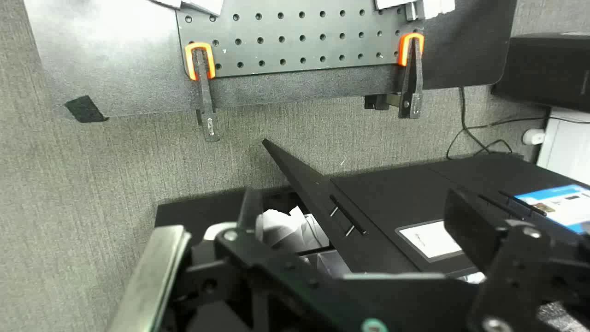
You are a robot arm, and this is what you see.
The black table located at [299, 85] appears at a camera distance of 43 cm.
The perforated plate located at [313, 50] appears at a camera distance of 41 cm.
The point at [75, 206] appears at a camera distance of 113 cm.
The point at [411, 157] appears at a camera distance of 146 cm.
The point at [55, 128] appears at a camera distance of 104 cm.
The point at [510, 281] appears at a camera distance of 9 cm.
